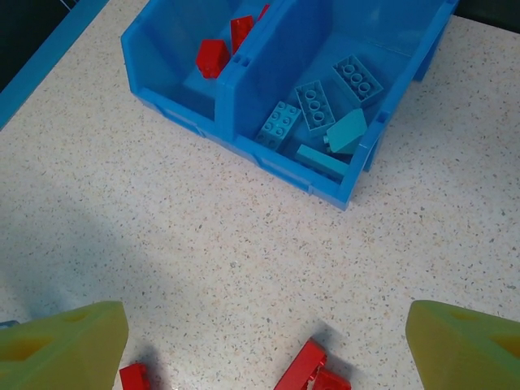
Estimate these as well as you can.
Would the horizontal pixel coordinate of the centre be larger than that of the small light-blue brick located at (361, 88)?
no
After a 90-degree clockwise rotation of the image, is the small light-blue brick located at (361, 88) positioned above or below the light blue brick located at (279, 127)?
below
